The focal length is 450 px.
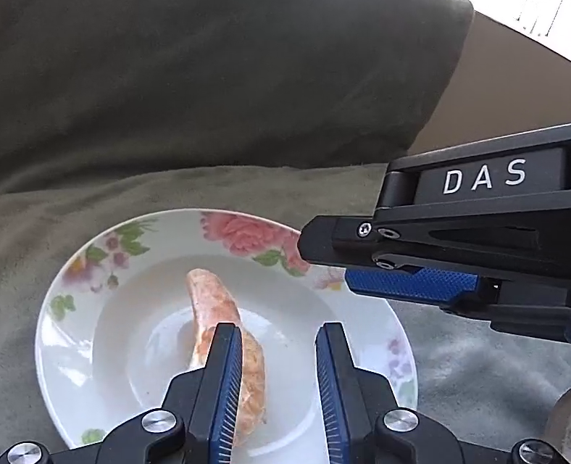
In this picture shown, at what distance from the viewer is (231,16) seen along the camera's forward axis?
296mm

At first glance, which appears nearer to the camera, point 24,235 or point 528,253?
point 528,253

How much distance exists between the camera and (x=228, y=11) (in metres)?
0.29

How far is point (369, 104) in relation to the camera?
1.372 feet

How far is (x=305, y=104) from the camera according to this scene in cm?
38.2

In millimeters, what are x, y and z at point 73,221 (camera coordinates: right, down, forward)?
(-134, -6, 259)

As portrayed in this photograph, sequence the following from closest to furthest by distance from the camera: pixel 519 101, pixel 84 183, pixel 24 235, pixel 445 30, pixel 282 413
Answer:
pixel 282 413 → pixel 24 235 → pixel 84 183 → pixel 445 30 → pixel 519 101

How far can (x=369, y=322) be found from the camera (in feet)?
0.79

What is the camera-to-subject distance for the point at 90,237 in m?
0.25

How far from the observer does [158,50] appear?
287mm

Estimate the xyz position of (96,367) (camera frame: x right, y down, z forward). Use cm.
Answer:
(-8.5, 6.1, 18.1)

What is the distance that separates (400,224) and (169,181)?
247mm

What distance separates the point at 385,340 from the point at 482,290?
0.289ft

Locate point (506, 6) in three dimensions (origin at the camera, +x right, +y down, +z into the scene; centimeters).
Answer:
(93.1, -93.4, 152.6)

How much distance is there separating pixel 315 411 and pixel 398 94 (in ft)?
1.08

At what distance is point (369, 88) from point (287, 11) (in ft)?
0.41

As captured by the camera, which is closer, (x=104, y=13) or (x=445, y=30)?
(x=104, y=13)

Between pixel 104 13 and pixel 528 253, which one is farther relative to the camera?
pixel 104 13

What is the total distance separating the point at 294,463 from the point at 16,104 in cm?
27.6

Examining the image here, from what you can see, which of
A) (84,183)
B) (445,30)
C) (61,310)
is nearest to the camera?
(61,310)

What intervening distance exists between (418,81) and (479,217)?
386mm

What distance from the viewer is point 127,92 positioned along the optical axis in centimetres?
29.5

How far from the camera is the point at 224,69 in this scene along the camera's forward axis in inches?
12.71
